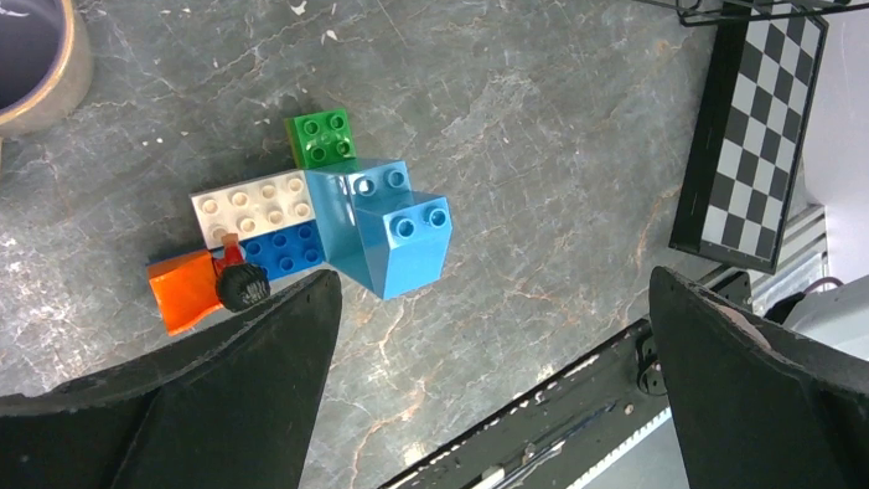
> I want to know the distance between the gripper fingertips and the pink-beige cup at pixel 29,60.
28.7 centimeters from the fingertips.
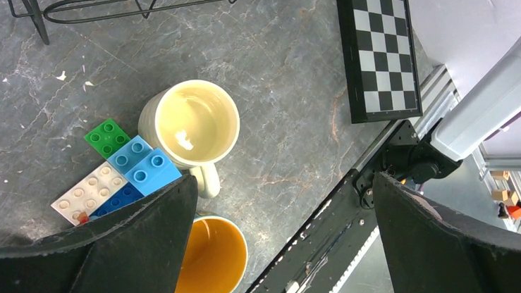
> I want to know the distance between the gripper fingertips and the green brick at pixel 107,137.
24.6 centimeters from the fingertips.
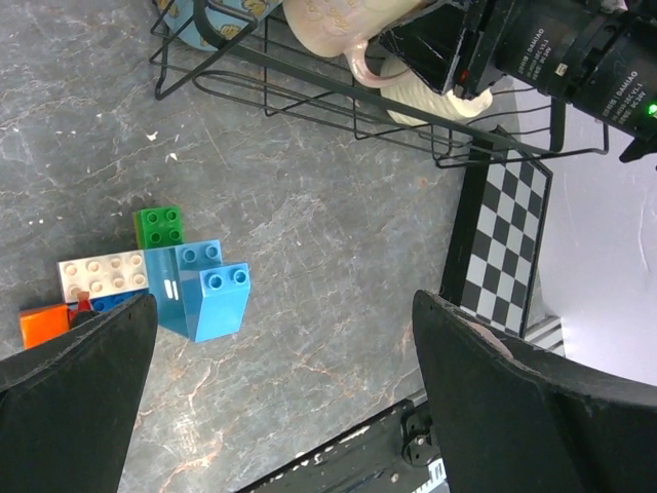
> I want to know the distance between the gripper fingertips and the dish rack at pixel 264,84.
33.9 centimeters from the fingertips.
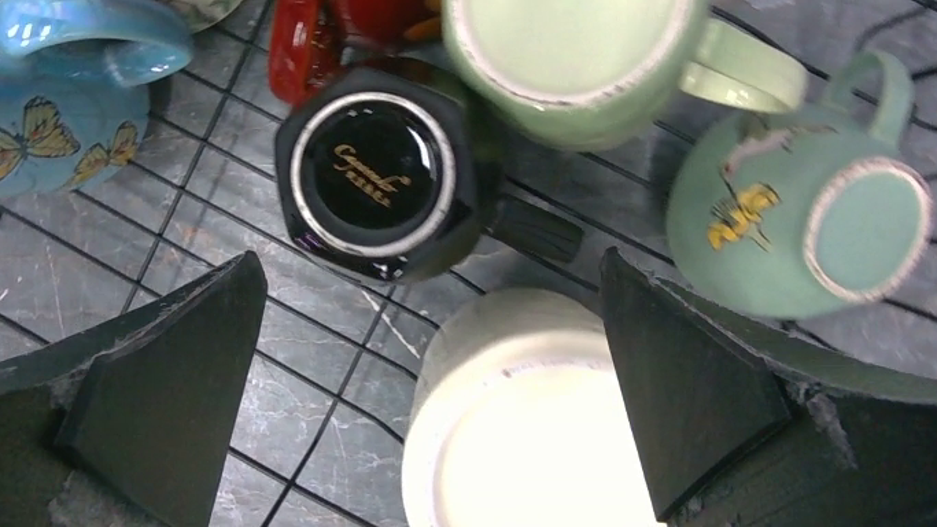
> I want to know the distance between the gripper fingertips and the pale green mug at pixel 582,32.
8.5 centimeters from the fingertips.
